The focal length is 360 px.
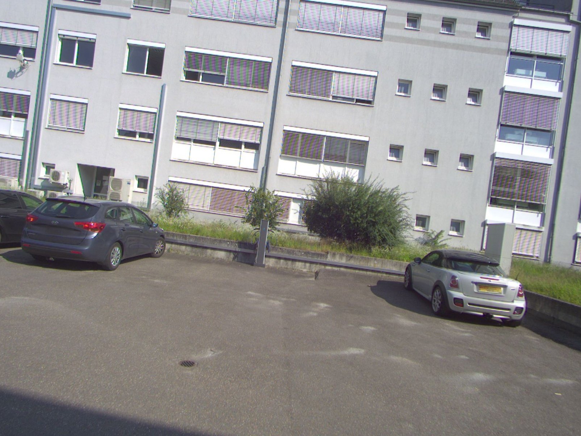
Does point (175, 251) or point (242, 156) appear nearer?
point (175, 251)

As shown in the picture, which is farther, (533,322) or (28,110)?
(28,110)

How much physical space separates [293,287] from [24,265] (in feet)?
19.0

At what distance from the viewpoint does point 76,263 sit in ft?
23.4

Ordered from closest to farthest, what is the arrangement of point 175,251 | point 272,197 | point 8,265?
1. point 8,265
2. point 175,251
3. point 272,197

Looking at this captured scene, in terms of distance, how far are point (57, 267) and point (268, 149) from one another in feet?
38.3

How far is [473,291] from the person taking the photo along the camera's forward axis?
7455mm

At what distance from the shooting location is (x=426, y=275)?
887 centimetres

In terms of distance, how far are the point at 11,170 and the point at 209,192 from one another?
32.3 ft

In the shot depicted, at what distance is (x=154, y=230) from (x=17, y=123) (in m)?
13.1

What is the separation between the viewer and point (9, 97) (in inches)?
700

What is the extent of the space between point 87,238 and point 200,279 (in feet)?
8.17

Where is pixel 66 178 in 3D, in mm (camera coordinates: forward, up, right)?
(16718, 1840, -10706)

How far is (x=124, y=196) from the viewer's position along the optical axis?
16.6 meters

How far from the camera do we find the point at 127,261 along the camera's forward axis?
911 centimetres

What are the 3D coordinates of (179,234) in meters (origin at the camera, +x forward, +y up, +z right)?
(11.84, -0.54, -3.72)

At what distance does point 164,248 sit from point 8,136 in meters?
13.1

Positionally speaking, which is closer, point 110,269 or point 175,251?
point 110,269

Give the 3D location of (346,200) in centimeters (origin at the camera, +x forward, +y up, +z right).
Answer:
(1263, 59, 193)

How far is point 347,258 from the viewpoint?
1199cm

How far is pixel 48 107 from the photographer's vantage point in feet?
56.3

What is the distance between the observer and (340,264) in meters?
11.9

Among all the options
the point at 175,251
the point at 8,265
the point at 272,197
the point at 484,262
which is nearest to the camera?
the point at 8,265
